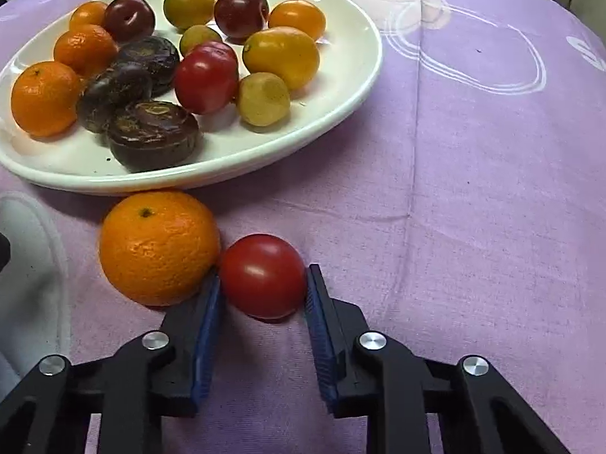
[request] Confirm or deny: the red tomato is wider than 60 millimeters. Return a boolean.
[reply] False
[request] What depth would a depth sensor at the camera report for the red tomato, in mm?
[reply] ~107 millimeters
